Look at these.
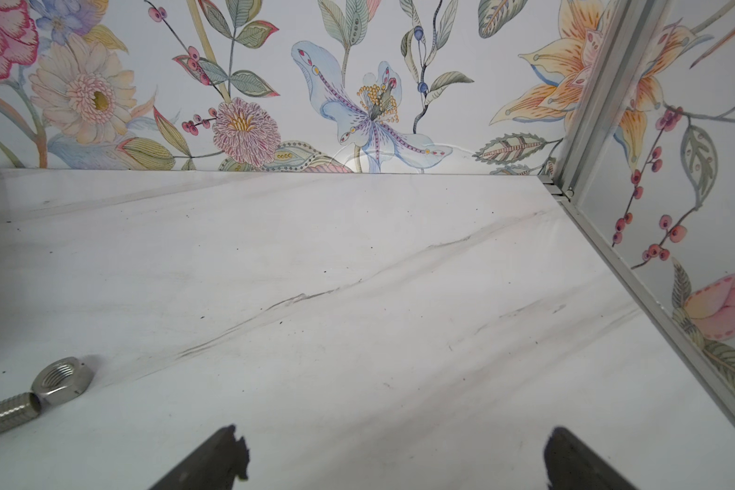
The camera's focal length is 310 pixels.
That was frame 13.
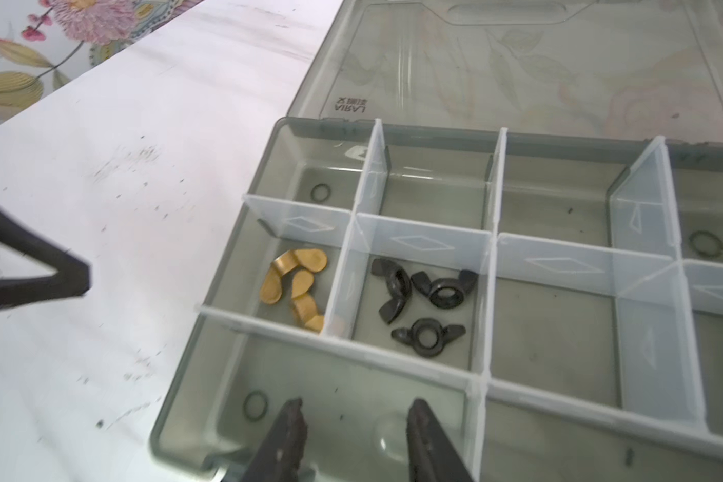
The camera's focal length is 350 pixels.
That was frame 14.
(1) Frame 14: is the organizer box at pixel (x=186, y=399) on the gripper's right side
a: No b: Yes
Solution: a
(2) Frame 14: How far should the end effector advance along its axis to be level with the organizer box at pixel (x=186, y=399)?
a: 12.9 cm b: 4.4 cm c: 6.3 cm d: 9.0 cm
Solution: c
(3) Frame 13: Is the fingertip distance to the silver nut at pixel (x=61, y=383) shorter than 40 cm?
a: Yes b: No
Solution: a
